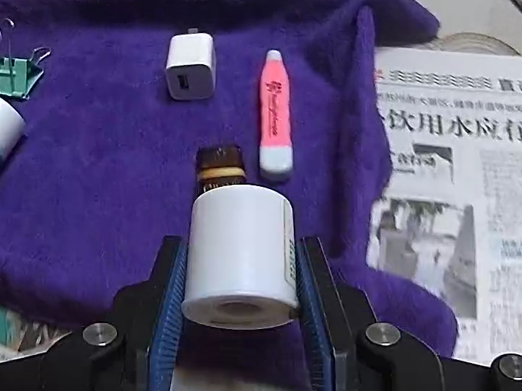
> Any idea how wide the white cylinder near column 241, row 245 is (centimeters)? Round it. Leave out the unit.
3
